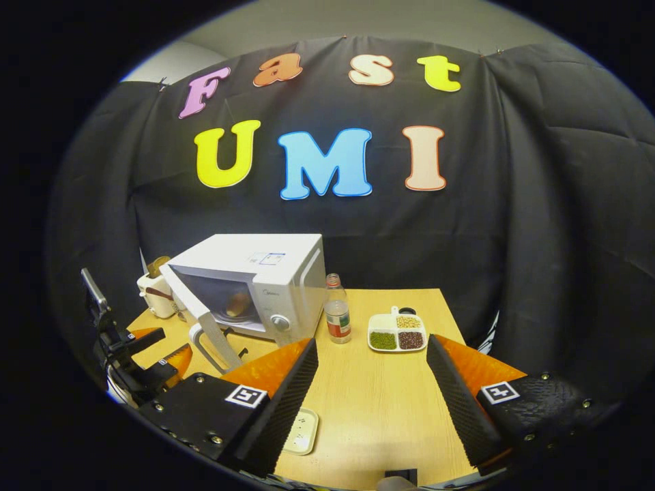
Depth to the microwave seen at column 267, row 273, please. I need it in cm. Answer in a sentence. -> Seen from the camera, the microwave seen at column 267, row 273 lies at a depth of 44.8 cm.
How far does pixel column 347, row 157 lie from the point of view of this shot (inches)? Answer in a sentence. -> In this image, the depth of pixel column 347, row 157 is roughly 29.8 in.
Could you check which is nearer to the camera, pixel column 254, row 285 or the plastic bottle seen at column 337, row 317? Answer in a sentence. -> Between the plastic bottle seen at column 337, row 317 and pixel column 254, row 285, the nearer to the camera turns out to be pixel column 254, row 285.
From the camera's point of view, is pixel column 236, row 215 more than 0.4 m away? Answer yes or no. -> yes
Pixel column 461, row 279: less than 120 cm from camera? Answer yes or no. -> yes
